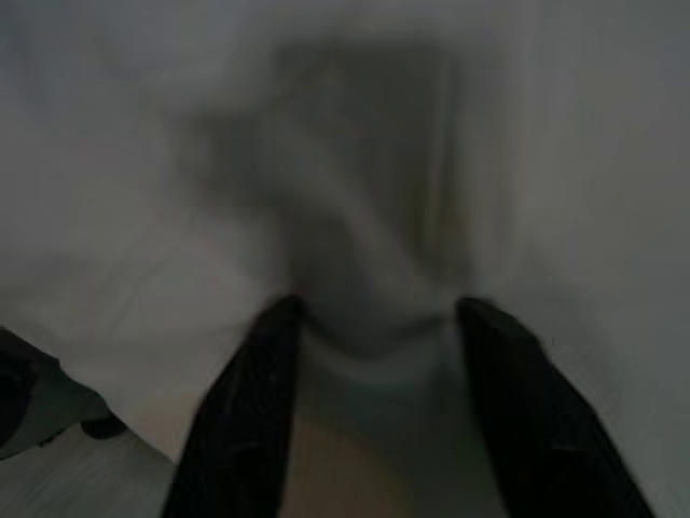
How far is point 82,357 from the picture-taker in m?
0.12

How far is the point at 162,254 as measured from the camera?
0.11 meters

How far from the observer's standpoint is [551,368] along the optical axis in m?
0.08

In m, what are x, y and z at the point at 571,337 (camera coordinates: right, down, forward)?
(0.050, 0.018, 0.096)

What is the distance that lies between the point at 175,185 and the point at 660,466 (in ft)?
0.41

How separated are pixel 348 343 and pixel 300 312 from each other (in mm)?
14

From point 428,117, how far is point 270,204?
4.0 centimetres

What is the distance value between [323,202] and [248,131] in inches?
0.94

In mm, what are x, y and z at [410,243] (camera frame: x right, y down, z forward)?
(14, -2, 96)

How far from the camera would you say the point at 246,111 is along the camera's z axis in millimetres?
98

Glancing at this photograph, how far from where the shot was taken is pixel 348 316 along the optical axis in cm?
10.2

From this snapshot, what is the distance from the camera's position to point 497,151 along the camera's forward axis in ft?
0.31

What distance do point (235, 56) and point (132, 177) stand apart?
40 mm

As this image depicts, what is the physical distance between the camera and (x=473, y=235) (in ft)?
0.31

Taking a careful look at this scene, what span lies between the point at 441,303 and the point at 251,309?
46 millimetres

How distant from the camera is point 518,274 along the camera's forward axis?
0.10 meters

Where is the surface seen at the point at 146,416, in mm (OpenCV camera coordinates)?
(-55, 45, 121)

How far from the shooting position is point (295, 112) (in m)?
0.10
